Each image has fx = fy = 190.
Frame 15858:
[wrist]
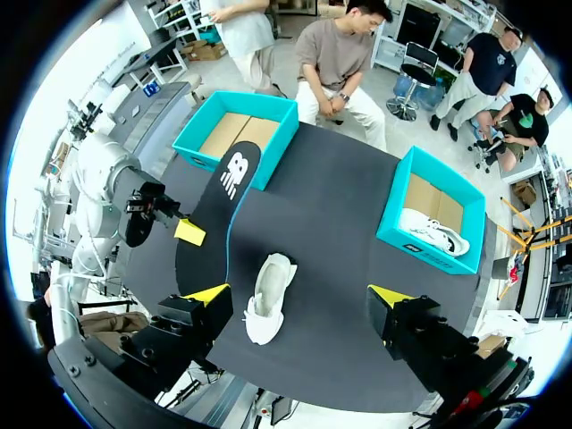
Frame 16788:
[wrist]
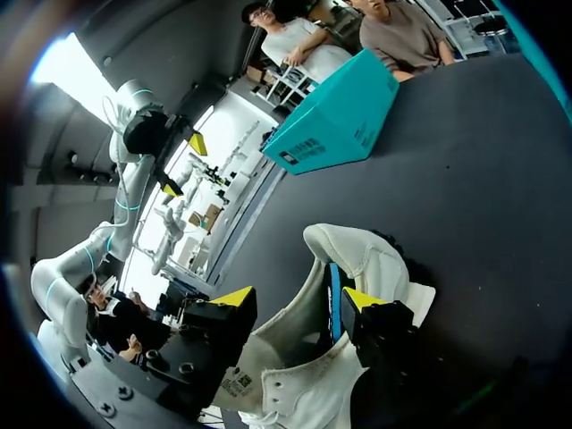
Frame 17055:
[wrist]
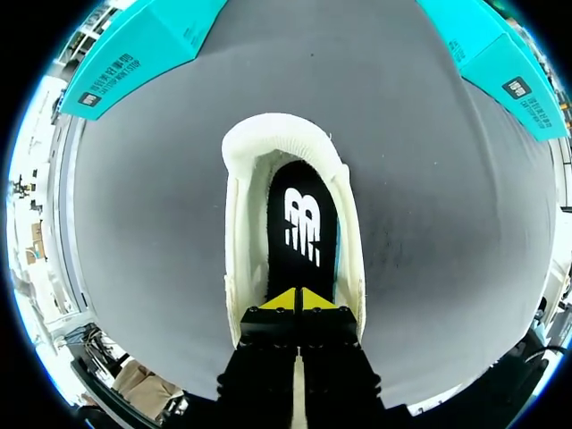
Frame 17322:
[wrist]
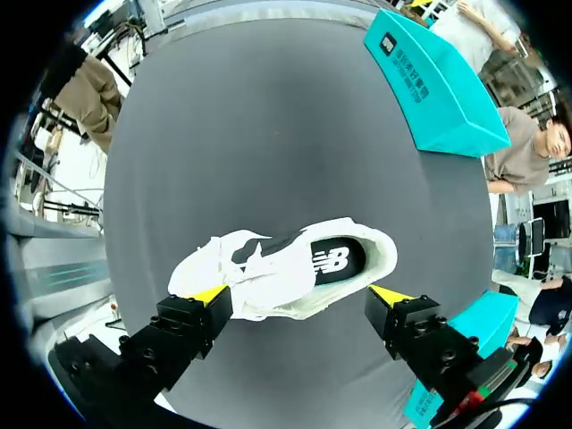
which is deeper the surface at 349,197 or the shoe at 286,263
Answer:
The surface at 349,197
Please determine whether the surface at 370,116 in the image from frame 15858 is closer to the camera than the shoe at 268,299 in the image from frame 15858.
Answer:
No
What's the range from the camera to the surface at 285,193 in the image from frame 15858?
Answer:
About 61.2 centimeters
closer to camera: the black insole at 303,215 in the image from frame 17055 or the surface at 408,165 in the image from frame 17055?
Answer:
The black insole at 303,215 in the image from frame 17055
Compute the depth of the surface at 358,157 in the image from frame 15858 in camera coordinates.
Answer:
About 63.2 centimeters
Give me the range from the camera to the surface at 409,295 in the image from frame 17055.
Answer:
About 18.0 centimeters
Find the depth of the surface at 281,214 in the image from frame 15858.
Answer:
About 59.6 centimeters
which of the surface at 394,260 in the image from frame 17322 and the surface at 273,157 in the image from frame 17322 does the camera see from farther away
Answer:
The surface at 273,157 in the image from frame 17322
